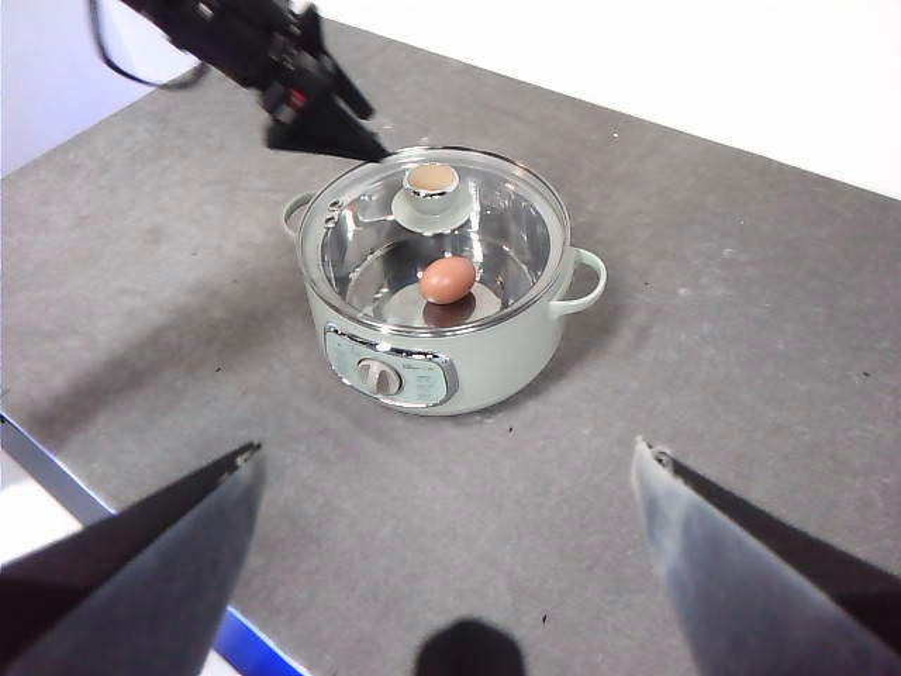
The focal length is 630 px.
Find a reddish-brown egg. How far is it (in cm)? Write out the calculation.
Location: (446, 279)
Opposite edges: (420, 280), (475, 280)
Span in pixels = 475 - 420 = 55 px
True span ≈ 5.2 cm
Depth = focal length · true span / span in pixels = 630 · 5.2 / 55 = 59.6 cm
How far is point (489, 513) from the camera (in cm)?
53.5
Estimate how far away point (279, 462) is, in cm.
57.1
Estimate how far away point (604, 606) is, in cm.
48.7
